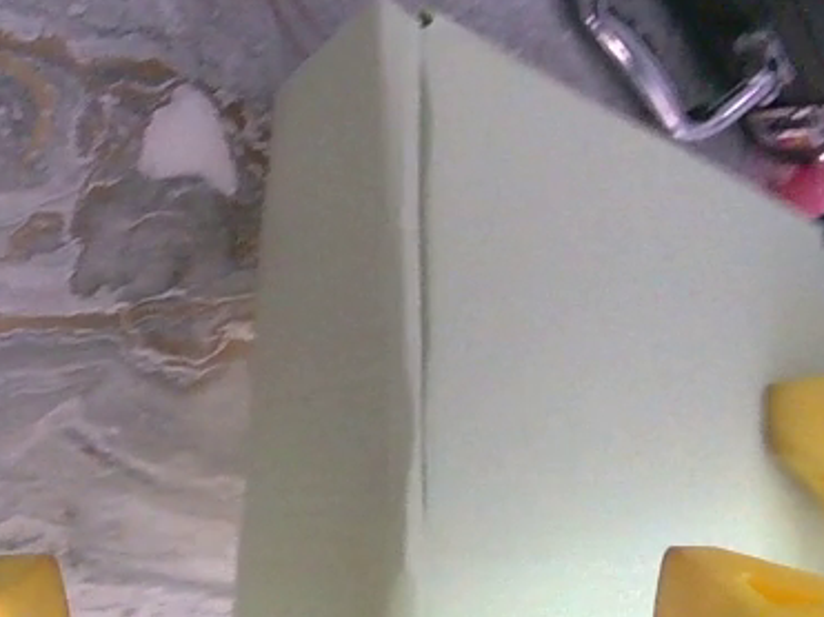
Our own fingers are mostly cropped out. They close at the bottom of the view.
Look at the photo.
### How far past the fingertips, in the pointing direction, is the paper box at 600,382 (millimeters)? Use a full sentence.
The fingertips would draw even with the paper box at 600,382 after a forward move of 55 mm.

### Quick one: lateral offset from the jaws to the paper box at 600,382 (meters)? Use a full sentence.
Laterally, the paper box at 600,382 lies away from the gripper tips by 0.04 m right.

